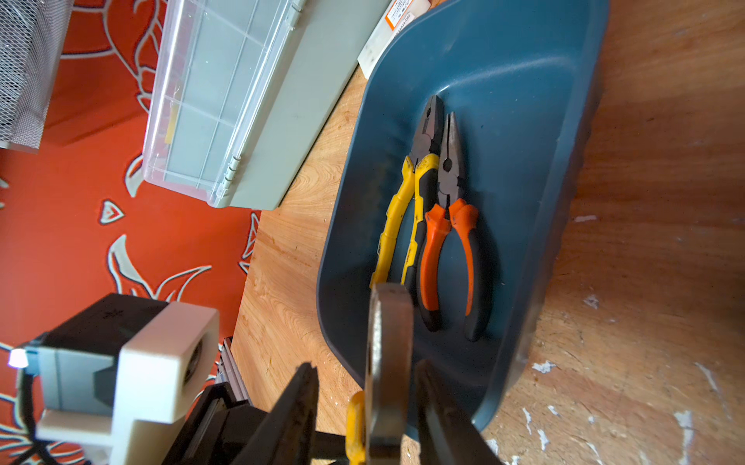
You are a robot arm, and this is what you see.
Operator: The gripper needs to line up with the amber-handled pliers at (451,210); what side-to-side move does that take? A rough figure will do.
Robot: 6 cm right to line up with the amber-handled pliers at (451,210).
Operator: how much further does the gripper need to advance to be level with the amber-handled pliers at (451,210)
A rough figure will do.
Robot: 12 cm in the pointing direction.
